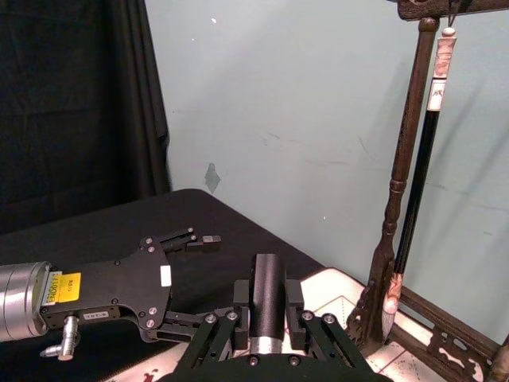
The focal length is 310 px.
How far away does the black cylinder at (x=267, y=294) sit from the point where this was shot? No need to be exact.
6 in.
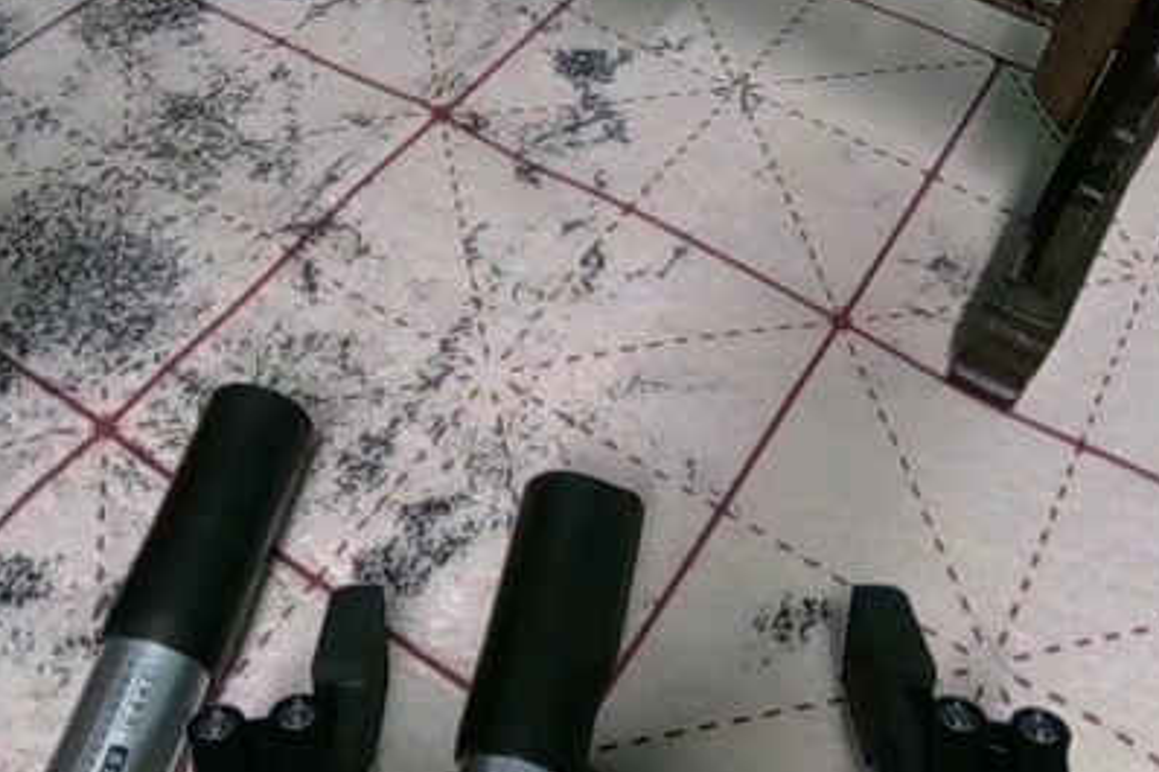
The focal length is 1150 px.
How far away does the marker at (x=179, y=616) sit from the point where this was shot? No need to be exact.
7 in.
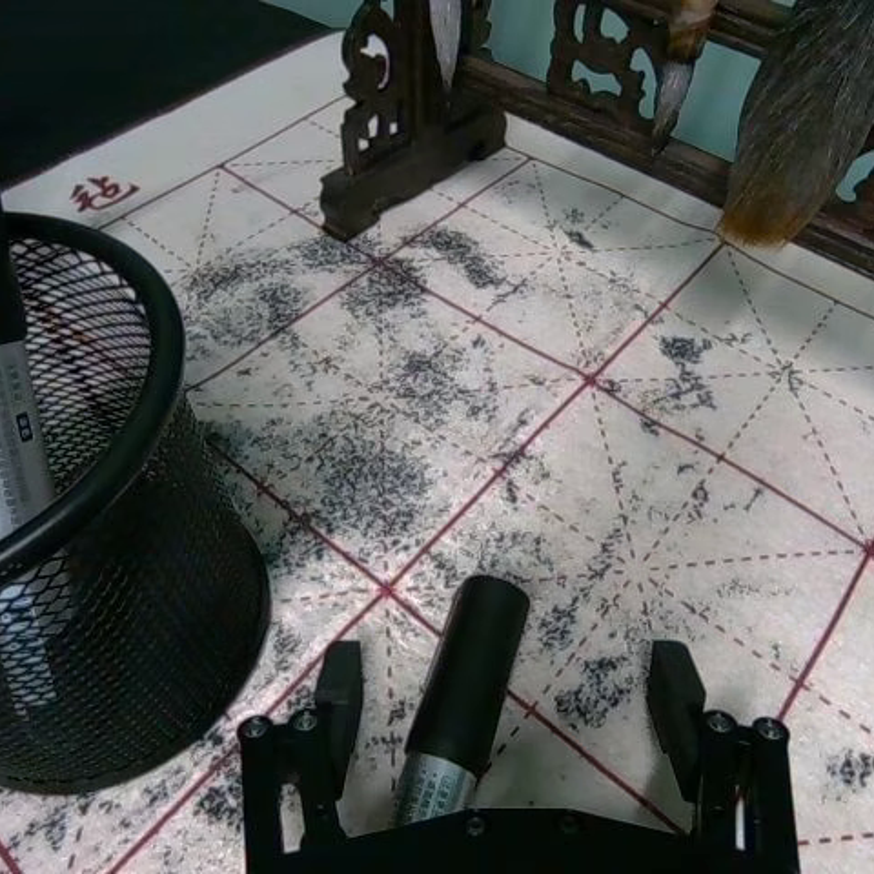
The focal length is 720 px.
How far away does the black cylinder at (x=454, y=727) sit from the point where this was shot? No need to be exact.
6 in.
